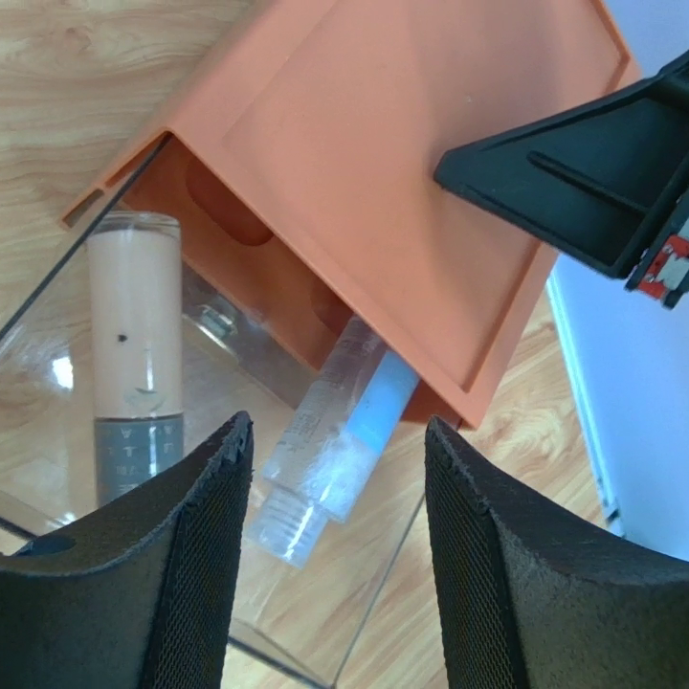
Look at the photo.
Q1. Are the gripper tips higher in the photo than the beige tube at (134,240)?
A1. No.

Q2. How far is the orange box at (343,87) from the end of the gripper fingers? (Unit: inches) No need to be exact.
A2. 5 in.

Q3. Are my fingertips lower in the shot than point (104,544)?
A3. No.

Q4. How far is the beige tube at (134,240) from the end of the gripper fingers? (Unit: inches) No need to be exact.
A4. 4 in.

